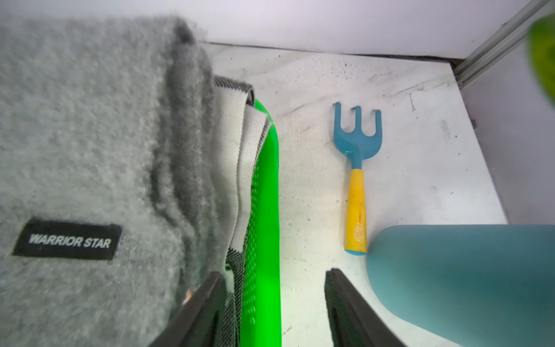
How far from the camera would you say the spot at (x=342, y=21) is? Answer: From the viewpoint of this photo, the spot at (x=342, y=21) is 0.322 meters away.
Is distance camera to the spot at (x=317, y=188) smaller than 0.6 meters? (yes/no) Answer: Yes.
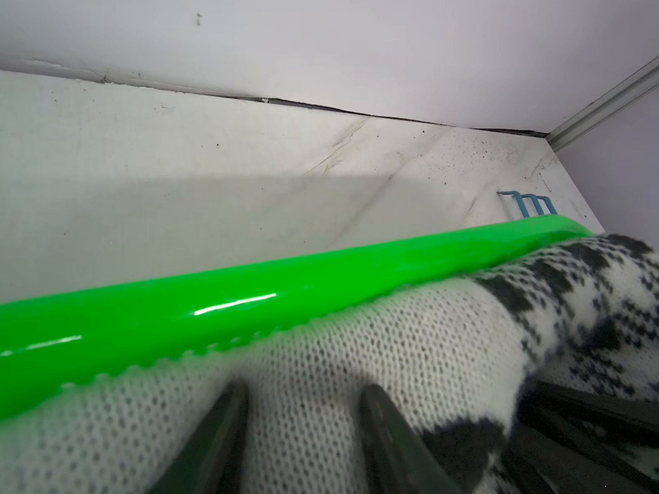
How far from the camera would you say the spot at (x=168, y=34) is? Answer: From the viewpoint of this photo, the spot at (x=168, y=34) is 0.183 meters away.
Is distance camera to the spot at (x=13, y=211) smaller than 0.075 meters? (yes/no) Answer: No.
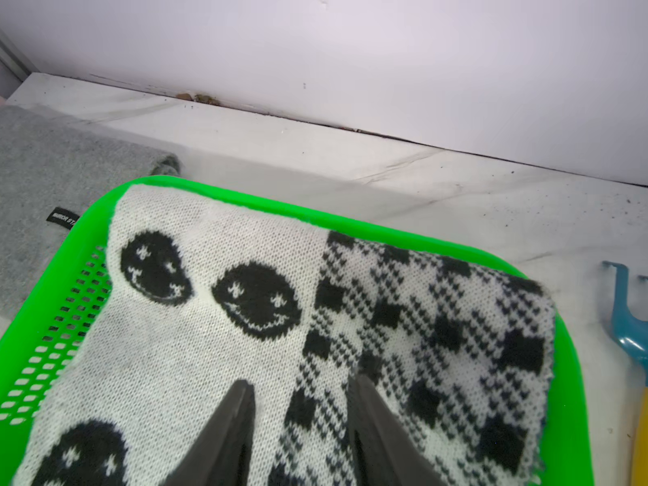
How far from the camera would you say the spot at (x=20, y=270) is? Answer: From the viewpoint of this photo, the spot at (x=20, y=270) is 0.264 meters away.
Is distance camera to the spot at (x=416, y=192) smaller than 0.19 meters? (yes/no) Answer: No.
